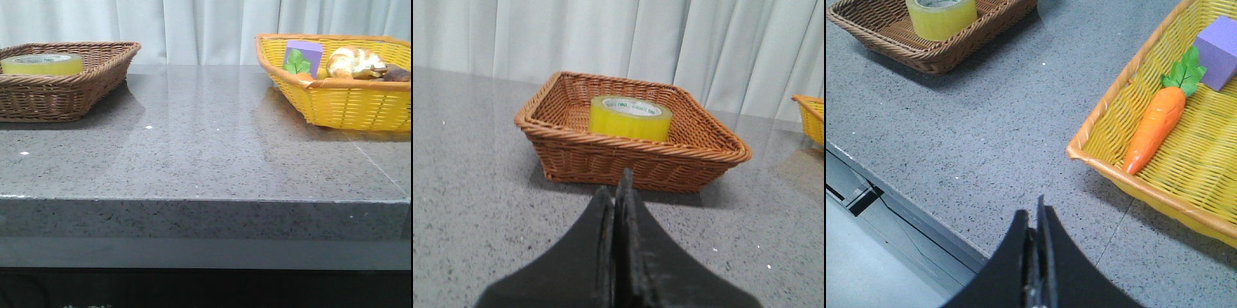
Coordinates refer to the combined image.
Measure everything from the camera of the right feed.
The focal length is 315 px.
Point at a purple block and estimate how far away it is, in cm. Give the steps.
Location: (1219, 41)
Edge pixels: (1215, 20), (1215, 89)
Size in pixels = 89 - 20 = 69 px
True size: about 8.9 cm
Distance from the camera = focal length * true size / size in pixels = 315 * 8.9 / 69 = 40.6 cm
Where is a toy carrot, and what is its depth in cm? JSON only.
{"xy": [1157, 125], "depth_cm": 35.3}
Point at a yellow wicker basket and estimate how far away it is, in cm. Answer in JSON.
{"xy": [1115, 174], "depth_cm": 27.5}
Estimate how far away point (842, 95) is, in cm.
46.5
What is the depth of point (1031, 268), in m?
0.092
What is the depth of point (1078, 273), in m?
0.073
